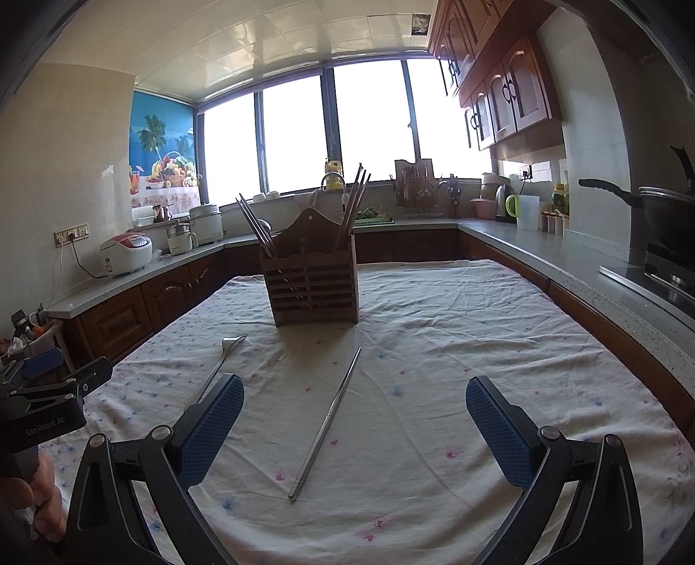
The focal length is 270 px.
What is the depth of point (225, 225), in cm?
209.7
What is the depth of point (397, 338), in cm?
36.5
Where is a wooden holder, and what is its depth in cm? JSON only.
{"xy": [312, 285], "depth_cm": 41.3}
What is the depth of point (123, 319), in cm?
81.6
